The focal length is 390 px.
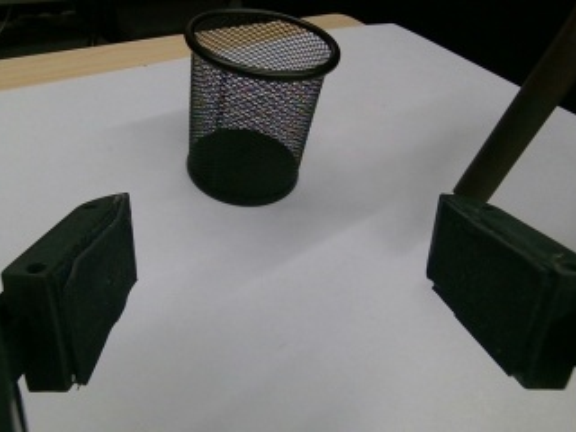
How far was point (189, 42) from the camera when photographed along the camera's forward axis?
8.02 inches

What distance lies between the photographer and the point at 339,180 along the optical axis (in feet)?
0.992

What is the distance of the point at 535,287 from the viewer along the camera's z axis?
75 millimetres

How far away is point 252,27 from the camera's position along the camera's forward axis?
9.80 inches

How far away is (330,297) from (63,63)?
35.7 cm

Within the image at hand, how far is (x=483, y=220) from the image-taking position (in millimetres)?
92

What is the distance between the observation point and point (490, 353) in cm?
8.6

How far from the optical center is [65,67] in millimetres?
374

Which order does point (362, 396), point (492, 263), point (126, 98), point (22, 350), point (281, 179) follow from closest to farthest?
1. point (22, 350)
2. point (492, 263)
3. point (362, 396)
4. point (281, 179)
5. point (126, 98)

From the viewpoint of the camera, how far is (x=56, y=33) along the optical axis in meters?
1.628

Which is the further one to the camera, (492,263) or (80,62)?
(80,62)

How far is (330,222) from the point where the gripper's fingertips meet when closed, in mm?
159

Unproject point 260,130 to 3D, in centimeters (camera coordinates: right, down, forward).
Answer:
(-1.6, -4.9, 22.2)

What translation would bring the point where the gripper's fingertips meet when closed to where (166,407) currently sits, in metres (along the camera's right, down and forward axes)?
(-0.055, 0.078, 0.055)

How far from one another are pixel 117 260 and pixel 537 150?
1.390 feet

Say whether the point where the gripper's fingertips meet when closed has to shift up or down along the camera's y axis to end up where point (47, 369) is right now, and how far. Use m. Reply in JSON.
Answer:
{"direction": "down", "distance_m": 0.021}

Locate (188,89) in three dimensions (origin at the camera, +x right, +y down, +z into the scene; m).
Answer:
(-0.093, -0.117, 0.353)

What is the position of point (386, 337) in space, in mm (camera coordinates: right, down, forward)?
(53, 66, 217)

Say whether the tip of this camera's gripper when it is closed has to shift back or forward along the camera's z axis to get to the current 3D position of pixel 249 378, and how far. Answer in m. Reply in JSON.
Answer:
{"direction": "forward", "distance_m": 0.072}

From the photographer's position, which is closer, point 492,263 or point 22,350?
point 22,350

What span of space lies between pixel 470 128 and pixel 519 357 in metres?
0.368

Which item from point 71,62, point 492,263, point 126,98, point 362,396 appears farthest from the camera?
point 71,62

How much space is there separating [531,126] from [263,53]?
160mm

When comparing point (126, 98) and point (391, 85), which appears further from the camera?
point (391, 85)

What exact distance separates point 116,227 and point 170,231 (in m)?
0.153

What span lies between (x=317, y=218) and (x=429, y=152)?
0.147 metres

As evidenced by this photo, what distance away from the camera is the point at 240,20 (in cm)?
24.4
